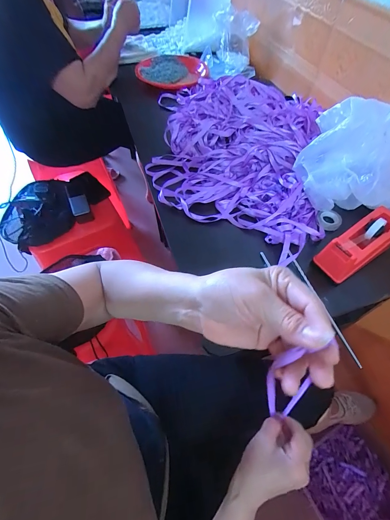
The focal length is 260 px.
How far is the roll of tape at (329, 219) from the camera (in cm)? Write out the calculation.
Edge pixels: (317, 220), (342, 220)
Real span ≈ 4.9 cm
Apparent span = 342 - 317 = 25 px
Depth = focal length · real span / apparent span = 260 · 4.9 / 25 = 51.0 cm
